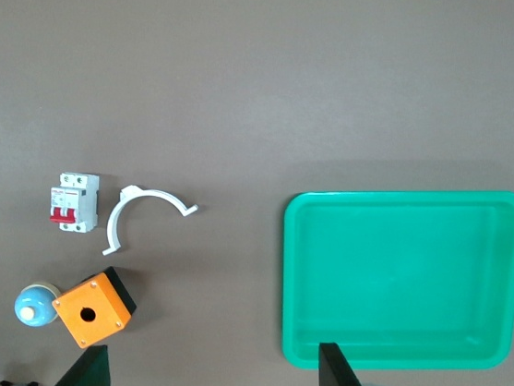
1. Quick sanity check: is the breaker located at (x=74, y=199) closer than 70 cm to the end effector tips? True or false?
true
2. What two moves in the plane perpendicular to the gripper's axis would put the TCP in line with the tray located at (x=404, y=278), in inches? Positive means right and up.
(10.3, -2.7)
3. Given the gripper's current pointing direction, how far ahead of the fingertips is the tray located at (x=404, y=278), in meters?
0.354
